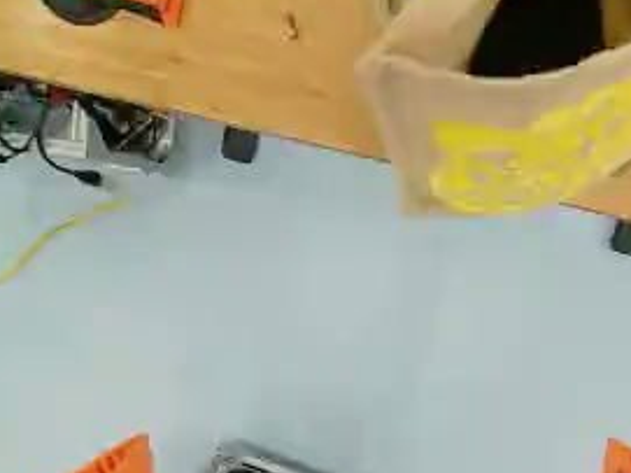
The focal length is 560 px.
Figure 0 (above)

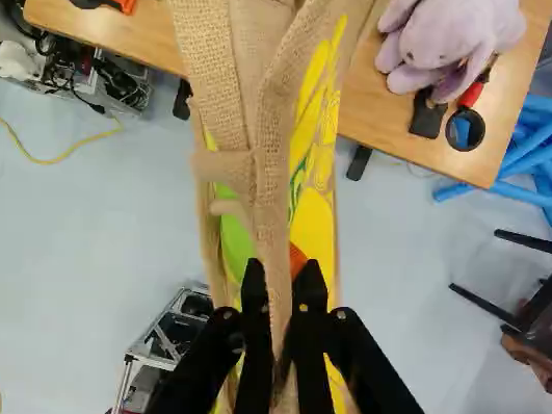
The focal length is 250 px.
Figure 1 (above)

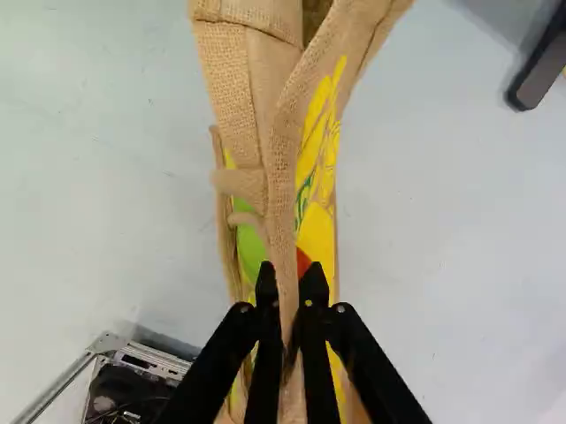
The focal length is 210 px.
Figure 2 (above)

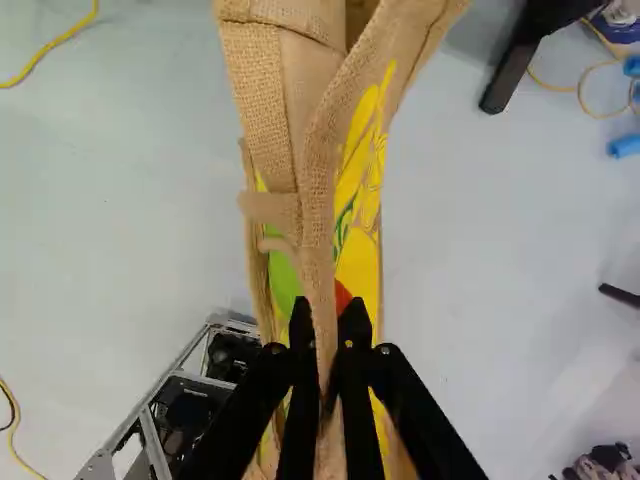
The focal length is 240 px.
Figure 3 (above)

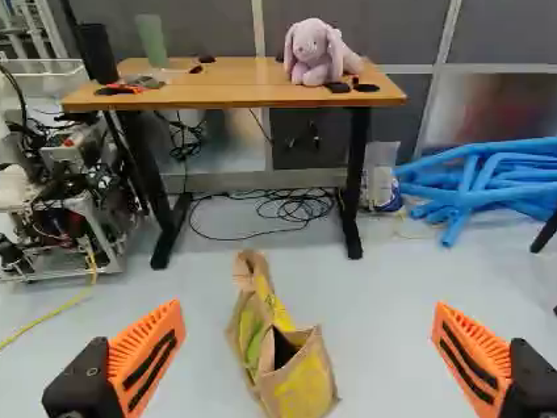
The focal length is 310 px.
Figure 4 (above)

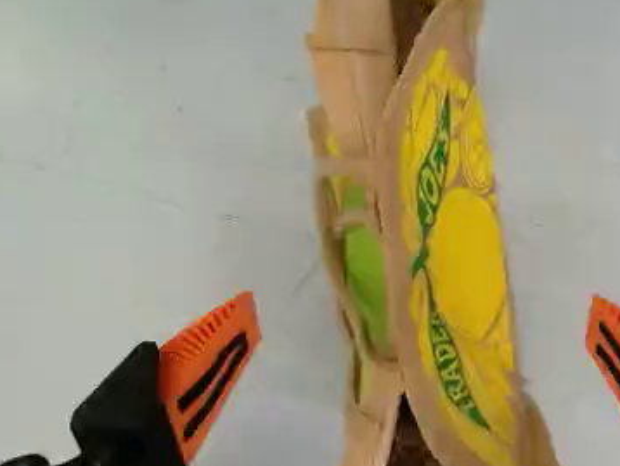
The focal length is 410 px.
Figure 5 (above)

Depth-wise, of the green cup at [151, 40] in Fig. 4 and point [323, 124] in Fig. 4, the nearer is the green cup at [151, 40] in Fig. 4.
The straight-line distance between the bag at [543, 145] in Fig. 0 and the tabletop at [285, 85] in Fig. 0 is 320 mm.
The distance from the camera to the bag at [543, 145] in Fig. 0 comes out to 309 mm.
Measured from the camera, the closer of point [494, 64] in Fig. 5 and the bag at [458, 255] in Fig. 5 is the bag at [458, 255] in Fig. 5.
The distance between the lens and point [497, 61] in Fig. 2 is 454 mm.
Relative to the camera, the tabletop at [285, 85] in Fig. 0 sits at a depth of 575 mm.
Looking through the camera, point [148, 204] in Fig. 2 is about 490 mm away.
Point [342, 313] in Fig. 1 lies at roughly 124 mm from the camera.
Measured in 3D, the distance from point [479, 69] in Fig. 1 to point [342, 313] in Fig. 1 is 488 mm.
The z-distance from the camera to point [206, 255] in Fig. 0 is 1321 mm.
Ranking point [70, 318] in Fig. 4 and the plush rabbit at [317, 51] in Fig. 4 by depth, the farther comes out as point [70, 318] in Fig. 4.
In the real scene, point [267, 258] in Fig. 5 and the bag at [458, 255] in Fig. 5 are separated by 293 mm, point to point.
